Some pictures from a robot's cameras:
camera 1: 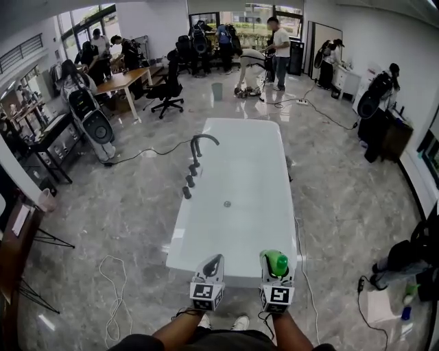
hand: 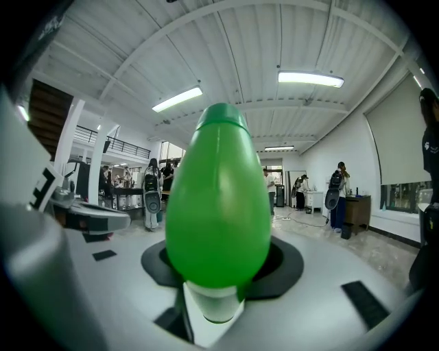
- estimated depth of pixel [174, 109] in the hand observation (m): 2.38
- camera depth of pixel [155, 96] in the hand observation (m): 1.82
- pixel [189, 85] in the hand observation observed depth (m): 1.68
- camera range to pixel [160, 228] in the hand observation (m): 2.17
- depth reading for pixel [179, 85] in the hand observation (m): 1.63
